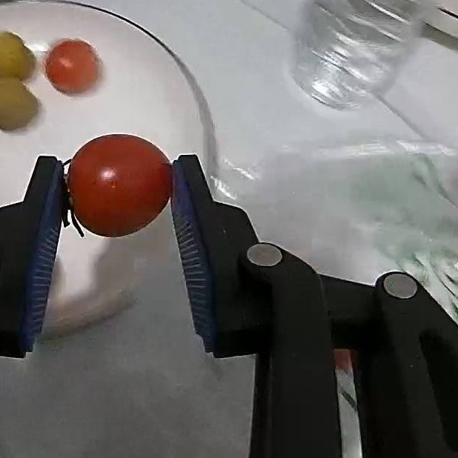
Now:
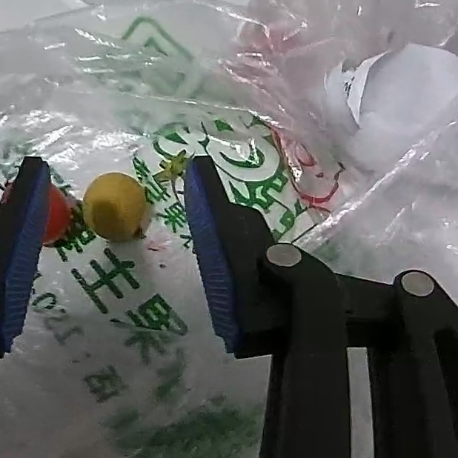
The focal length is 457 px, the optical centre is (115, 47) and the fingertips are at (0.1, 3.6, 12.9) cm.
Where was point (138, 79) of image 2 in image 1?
[393, 207]
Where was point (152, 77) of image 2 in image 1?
[407, 207]
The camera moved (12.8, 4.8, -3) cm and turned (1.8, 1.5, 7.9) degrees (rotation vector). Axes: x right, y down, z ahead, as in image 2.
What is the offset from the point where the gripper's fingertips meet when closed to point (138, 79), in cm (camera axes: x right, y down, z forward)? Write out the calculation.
Match in image 1: (393, 207)
Lens distortion: too large to triangulate
Depth ~ 20.6 cm
Right of the camera = (x - centre x) * depth / focal length = (138 - 115) * 20.6 / 457 = 1.0 cm
Down from the camera = (y - centre y) * depth / focal length = (79 - 47) * 20.6 / 457 = 1.4 cm
Offset = (right, down, depth) - fingertips = (1.0, 1.4, 20.6) - (0.1, 3.6, 12.9) = (0.9, -2.2, 7.7) cm
Between the fingers? no
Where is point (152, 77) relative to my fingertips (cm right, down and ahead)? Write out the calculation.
Match in image 1: (407, 207)
Lens distortion: too large to triangulate
Depth ~ 20.5 cm
Right of the camera = (x - centre x) * depth / focal length = (152 - 115) * 20.5 / 457 = 1.7 cm
Down from the camera = (y - centre y) * depth / focal length = (77 - 47) * 20.5 / 457 = 1.3 cm
Offset = (right, down, depth) - fingertips = (1.7, 1.3, 20.5) - (0.1, 3.6, 12.9) = (1.6, -2.3, 7.6) cm
Between the fingers? no
